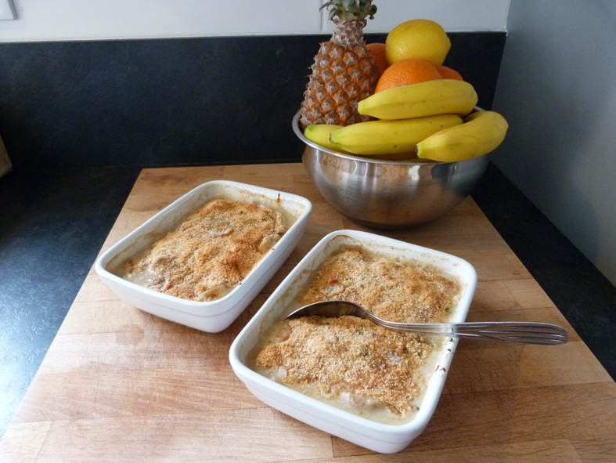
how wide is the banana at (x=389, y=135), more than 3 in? nope
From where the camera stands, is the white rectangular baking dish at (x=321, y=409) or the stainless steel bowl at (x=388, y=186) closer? the white rectangular baking dish
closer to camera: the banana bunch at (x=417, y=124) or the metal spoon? the metal spoon
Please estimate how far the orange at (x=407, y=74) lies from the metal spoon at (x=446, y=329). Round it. 10 in
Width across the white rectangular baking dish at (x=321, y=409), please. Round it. 6 in
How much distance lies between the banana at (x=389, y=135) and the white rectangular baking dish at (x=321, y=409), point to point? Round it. 11 in
